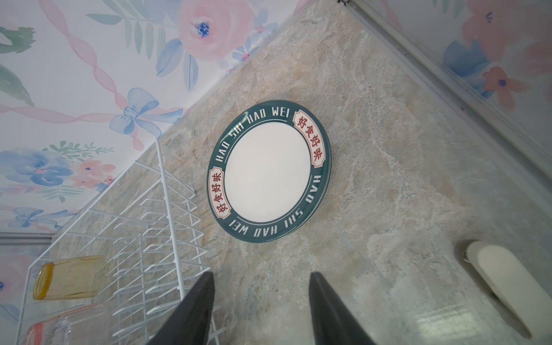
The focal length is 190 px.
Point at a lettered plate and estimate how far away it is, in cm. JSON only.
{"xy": [271, 158], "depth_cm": 30.0}
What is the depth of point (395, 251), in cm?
20.6
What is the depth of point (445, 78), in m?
0.260
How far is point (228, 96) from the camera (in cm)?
41.2
